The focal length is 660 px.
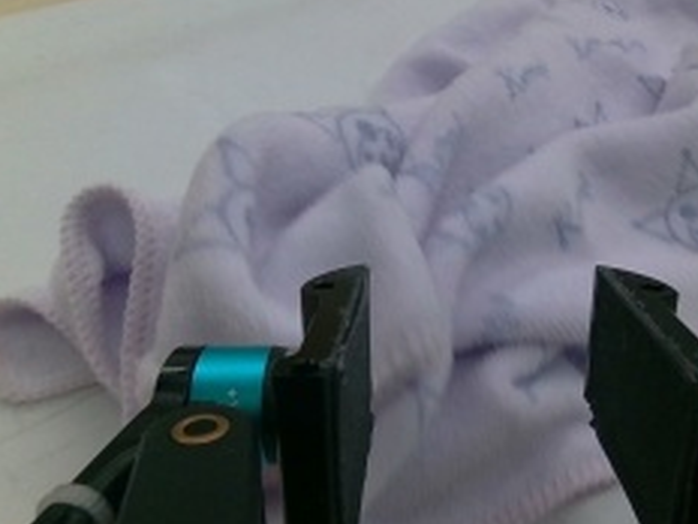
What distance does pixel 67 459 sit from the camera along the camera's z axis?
0.550 ft

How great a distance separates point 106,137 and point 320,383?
0.736ft

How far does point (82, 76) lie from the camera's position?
0.299 m

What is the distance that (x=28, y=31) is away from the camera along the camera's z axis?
327 millimetres

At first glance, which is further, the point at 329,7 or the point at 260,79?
the point at 329,7

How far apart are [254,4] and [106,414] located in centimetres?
25.3

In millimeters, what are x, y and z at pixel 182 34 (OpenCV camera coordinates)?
(-79, -110, 330)

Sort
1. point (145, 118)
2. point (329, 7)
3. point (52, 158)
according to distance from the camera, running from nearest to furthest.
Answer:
point (52, 158) → point (145, 118) → point (329, 7)

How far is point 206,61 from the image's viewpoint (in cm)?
31.2

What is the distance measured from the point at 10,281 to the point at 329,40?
0.193 meters

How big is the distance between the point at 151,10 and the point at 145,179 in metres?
0.141

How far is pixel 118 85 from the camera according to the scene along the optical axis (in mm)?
295

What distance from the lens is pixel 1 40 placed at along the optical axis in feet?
1.047

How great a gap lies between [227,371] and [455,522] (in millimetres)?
80

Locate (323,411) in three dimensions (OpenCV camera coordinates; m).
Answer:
(-0.003, 0.016, 0.071)

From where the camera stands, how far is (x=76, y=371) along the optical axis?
0.605 feet

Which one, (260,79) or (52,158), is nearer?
(52,158)

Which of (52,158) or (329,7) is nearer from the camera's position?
(52,158)

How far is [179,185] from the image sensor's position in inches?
9.71

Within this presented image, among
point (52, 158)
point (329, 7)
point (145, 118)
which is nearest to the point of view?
point (52, 158)

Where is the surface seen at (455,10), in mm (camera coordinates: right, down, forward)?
(60, -140, 366)

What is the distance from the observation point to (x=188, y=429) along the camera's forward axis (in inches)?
2.72

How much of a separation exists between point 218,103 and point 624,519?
0.735 ft
